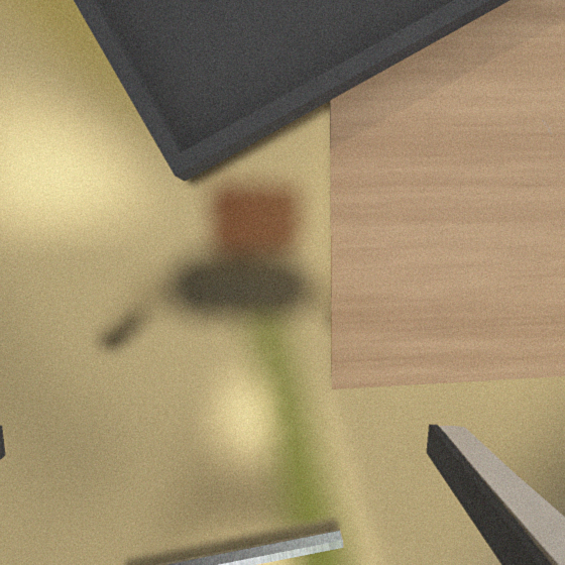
Prompt: distance from camera to the spot at pixel column 450, row 221? A rough figure will do.
Response: Approximately 118 millimetres

Prompt: Give the depth of the spot at pixel column 240, row 216 relative to the camera. A rough figure will do.
Response: Approximately 114 millimetres

Prompt: What's the depth to the spot at pixel column 543, row 379? A rough figure will do.
Response: Approximately 130 millimetres

Prompt: Estimate the true distance between the spot at pixel column 43, row 186 and the spot at pixel column 543, row 379. A rough figure will do.
Response: Approximately 171 millimetres

